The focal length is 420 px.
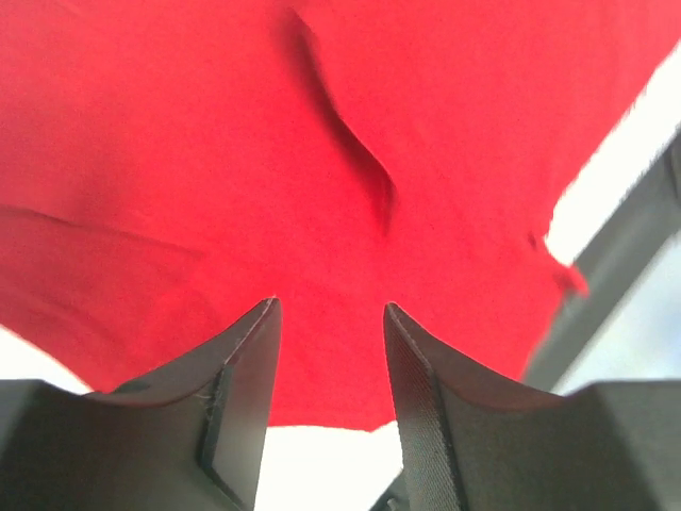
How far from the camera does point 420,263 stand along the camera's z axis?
0.963ft

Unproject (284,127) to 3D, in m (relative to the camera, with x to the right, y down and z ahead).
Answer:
(-0.025, -0.070, 0.220)

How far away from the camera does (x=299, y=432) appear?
0.949 feet

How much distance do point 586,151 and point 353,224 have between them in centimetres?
22.7

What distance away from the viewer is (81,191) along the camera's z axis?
0.186m

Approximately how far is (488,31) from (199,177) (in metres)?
0.205

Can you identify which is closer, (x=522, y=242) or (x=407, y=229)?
(x=407, y=229)

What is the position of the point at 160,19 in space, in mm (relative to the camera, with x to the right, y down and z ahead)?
(-76, -105, 181)

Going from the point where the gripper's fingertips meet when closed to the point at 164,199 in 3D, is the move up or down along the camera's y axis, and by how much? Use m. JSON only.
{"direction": "up", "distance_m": 0.047}

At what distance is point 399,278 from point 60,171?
0.204 meters

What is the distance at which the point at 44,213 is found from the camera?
182 mm

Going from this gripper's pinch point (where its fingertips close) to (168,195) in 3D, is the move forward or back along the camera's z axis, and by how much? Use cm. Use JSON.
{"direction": "forward", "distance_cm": 5.3}

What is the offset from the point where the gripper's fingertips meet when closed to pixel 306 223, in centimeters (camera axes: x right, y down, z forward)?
(-1.3, -3.9, 9.3)

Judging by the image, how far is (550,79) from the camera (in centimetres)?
30.1

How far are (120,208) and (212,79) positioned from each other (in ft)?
0.245

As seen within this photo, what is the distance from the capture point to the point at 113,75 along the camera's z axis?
17.9cm

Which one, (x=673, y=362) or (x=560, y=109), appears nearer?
(x=560, y=109)

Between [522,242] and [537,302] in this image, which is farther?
[537,302]

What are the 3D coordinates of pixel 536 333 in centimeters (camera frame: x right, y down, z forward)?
(19.0, 6.9, 38.5)

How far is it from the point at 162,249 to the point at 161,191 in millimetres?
29

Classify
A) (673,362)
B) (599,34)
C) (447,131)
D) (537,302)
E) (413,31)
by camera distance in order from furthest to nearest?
(673,362), (537,302), (599,34), (447,131), (413,31)

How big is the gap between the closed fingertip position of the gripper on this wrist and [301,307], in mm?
110

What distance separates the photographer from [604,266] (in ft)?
1.338

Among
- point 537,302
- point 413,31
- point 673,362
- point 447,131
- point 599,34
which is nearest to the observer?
point 413,31

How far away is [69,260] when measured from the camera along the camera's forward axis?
19.1 centimetres

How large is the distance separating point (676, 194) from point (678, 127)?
0.072 m

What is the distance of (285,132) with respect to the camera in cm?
22.1
